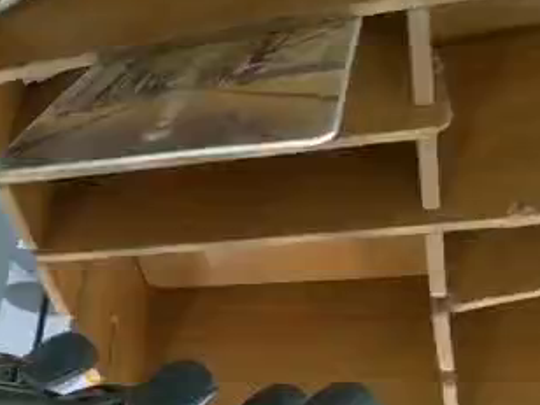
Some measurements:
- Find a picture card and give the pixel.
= (193, 90)
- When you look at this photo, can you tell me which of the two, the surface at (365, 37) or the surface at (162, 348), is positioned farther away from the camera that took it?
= surface at (162, 348)
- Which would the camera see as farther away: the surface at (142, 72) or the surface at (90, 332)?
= surface at (90, 332)
